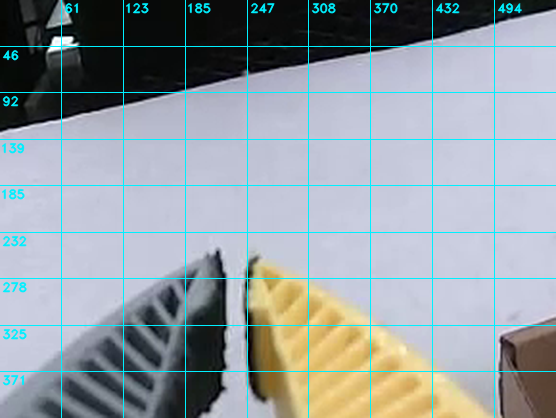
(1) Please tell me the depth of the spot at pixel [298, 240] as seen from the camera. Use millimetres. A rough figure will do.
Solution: 345
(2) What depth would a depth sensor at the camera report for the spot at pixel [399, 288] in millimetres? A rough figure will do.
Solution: 322
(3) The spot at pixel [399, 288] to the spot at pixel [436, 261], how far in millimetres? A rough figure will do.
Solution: 19
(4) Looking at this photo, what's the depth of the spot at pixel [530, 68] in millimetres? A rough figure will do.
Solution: 405
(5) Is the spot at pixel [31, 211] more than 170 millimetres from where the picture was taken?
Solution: yes
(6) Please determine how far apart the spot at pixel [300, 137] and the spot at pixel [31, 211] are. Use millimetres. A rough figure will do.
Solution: 122
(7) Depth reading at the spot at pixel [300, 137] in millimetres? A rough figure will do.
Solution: 391
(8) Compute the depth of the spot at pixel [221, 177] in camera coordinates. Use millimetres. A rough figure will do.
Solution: 378
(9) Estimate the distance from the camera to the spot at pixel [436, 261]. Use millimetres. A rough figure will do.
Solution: 328
